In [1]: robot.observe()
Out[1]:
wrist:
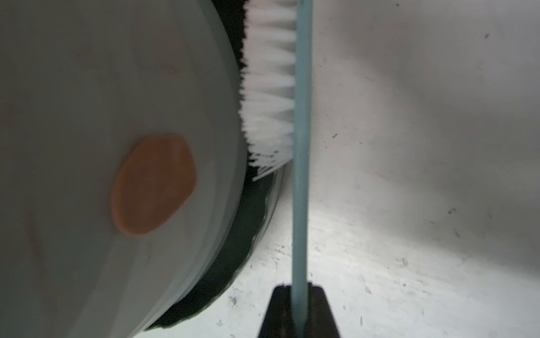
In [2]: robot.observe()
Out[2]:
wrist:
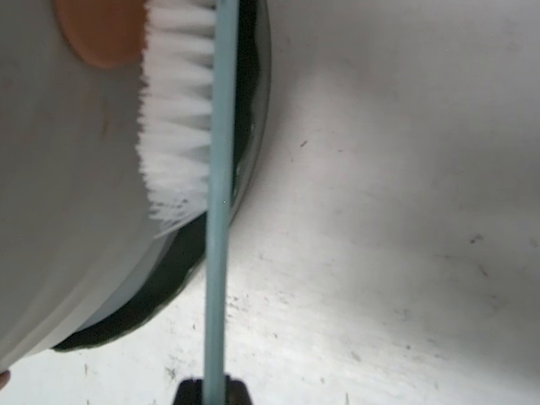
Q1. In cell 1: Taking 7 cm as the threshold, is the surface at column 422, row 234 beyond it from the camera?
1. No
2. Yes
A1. 2.

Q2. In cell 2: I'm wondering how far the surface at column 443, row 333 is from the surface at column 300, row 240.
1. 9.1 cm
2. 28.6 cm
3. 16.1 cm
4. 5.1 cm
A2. 4.

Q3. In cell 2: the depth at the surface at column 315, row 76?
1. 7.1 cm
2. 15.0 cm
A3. 2.

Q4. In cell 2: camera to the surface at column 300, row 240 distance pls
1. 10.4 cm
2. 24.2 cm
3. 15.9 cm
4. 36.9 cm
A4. 3.

